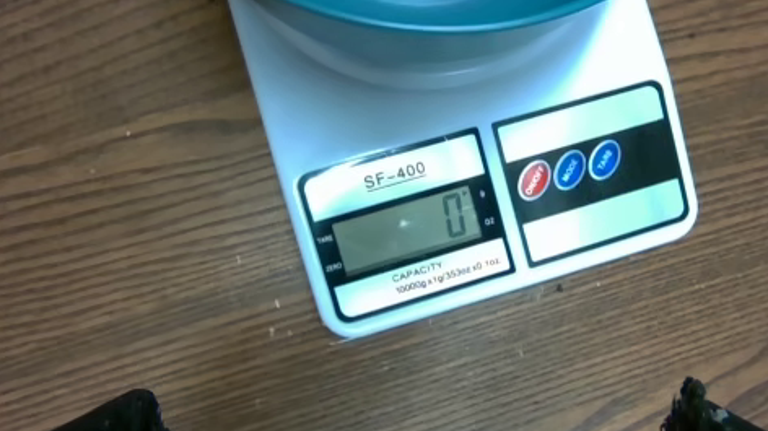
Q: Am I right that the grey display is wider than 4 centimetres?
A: No
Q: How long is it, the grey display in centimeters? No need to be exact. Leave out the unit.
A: 5
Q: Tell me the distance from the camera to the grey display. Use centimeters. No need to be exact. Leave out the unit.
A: 19
